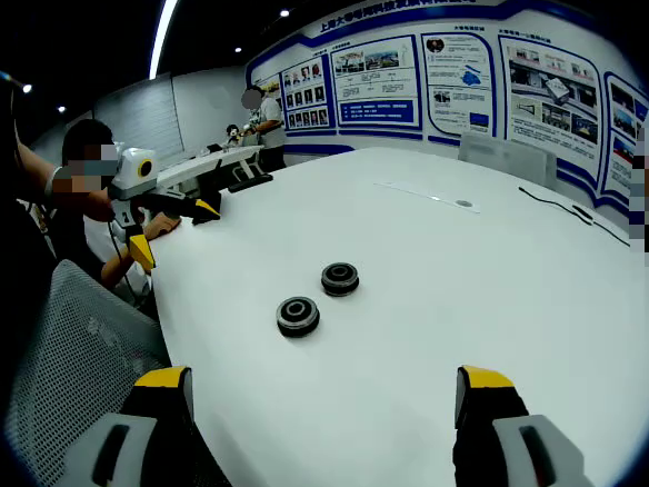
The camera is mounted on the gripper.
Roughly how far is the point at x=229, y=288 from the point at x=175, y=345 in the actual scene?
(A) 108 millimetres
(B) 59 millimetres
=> A
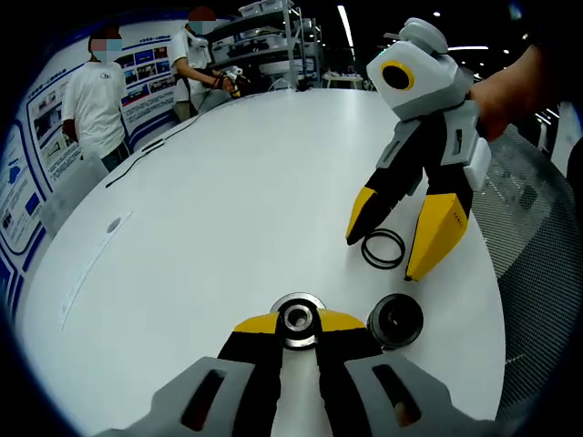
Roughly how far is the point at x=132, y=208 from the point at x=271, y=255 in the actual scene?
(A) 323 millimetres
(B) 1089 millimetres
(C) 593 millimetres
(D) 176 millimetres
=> A
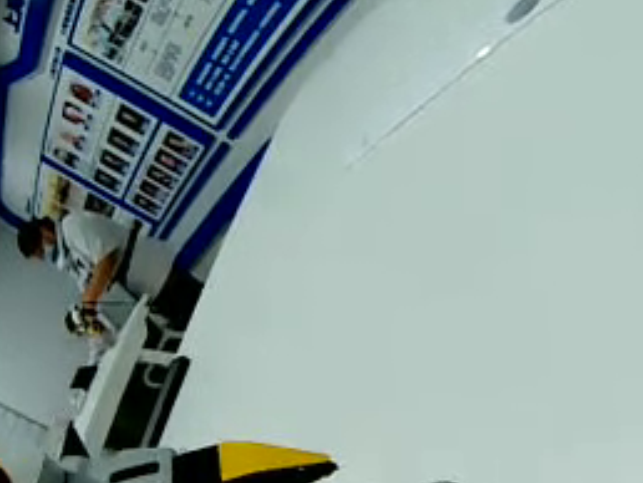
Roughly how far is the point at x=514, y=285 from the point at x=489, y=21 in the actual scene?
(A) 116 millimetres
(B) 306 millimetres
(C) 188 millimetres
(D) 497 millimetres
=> B
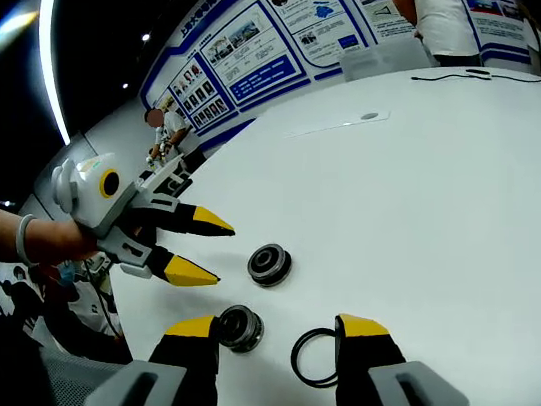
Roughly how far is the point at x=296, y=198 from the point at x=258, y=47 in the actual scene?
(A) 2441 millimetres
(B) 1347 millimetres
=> A
